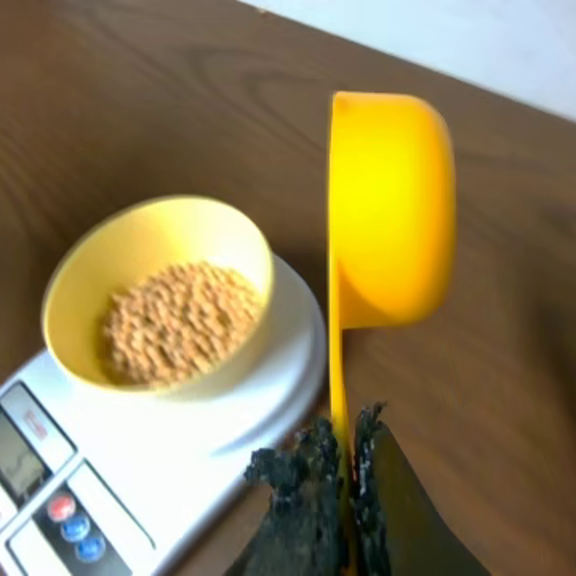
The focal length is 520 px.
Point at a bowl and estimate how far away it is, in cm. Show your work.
Location: (170, 231)
Edges: (157, 199), (157, 394)
Span in the image = 394 - 199 = 195 px
Physical span ≈ 11.0 cm
Distance from the camera = focal length · physical span / span in the image = 520 · 11.0 / 195 = 29.3 cm
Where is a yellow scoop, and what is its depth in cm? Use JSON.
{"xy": [391, 157], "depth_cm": 11.5}
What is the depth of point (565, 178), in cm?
39.2
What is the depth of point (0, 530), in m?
0.270
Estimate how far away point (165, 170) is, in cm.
44.1
